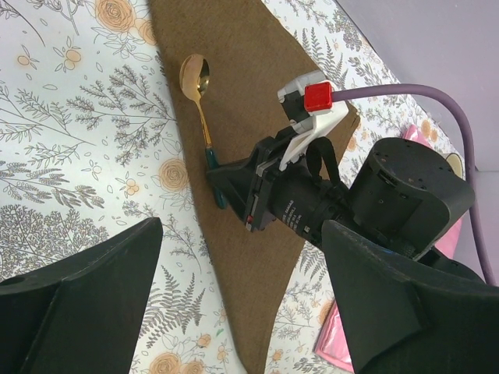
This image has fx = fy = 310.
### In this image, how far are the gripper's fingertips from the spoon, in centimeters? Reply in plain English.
Around 22.2 cm to the spoon.

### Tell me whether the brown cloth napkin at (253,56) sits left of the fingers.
no

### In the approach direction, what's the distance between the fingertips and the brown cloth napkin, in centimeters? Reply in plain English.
Around 32.0 cm forward.

